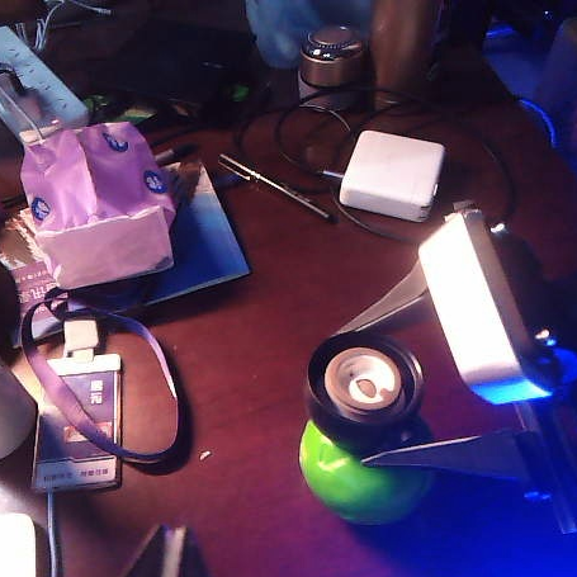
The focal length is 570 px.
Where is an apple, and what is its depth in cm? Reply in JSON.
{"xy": [359, 488], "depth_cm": 32.7}
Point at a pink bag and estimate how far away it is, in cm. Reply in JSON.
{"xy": [98, 203], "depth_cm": 43.4}
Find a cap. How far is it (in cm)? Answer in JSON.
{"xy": [364, 379], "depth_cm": 32.0}
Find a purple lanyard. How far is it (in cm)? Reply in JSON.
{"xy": [79, 426], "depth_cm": 42.1}
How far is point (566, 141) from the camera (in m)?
0.64
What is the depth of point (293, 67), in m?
0.67
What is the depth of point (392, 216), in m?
0.52
